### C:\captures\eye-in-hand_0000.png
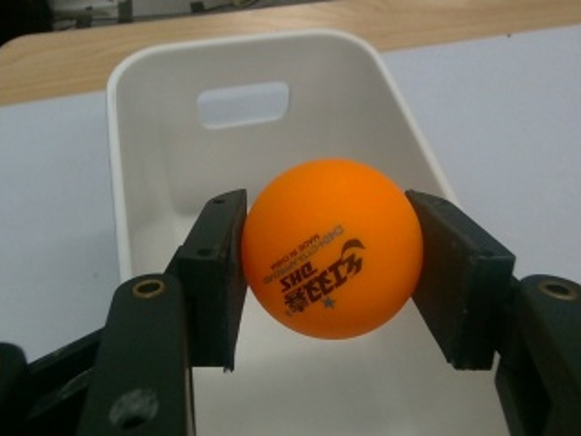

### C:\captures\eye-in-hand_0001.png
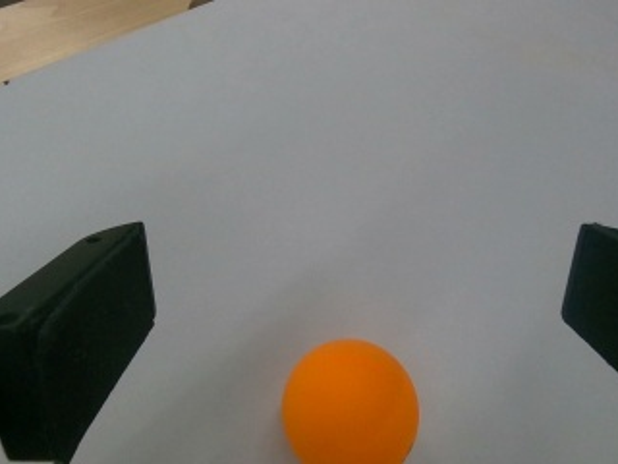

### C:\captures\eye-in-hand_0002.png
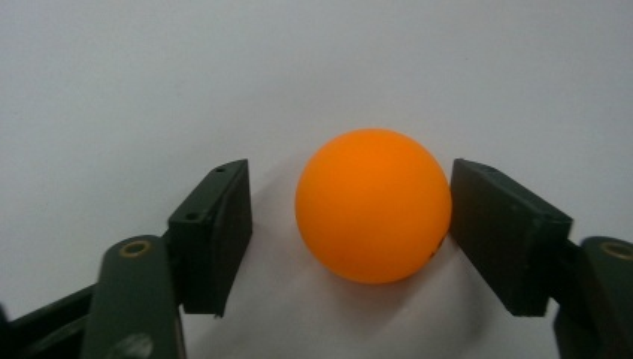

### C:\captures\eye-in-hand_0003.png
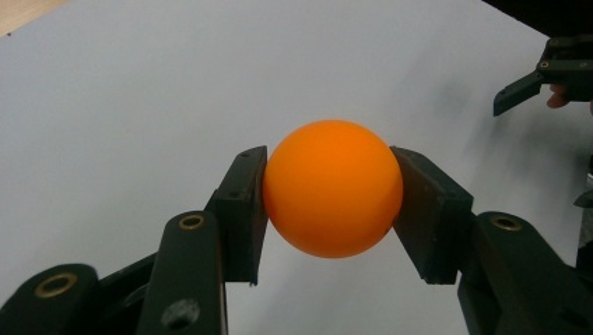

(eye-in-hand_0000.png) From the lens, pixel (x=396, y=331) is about 19 centimetres away.
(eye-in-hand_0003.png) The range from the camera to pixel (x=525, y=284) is 5 centimetres.
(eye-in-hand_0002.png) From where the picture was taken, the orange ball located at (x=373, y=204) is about 7 centimetres away.
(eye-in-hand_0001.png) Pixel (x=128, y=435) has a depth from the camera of 13 centimetres.
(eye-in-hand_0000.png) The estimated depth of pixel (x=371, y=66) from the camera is 15 centimetres.
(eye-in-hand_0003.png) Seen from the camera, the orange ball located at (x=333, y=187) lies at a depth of 8 centimetres.
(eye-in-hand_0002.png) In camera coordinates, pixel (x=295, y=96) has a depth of 13 centimetres.
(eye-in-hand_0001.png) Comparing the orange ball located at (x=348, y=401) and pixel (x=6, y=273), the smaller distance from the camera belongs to the orange ball located at (x=348, y=401).
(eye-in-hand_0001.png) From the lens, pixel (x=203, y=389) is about 14 centimetres away.
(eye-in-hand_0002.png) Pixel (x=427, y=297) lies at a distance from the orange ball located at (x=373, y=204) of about 4 centimetres.
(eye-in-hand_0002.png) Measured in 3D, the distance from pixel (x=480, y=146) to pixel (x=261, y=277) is 9 centimetres.
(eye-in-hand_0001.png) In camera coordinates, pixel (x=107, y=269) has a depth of 7 centimetres.
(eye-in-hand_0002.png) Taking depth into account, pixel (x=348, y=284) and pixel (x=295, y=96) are 8 centimetres apart.
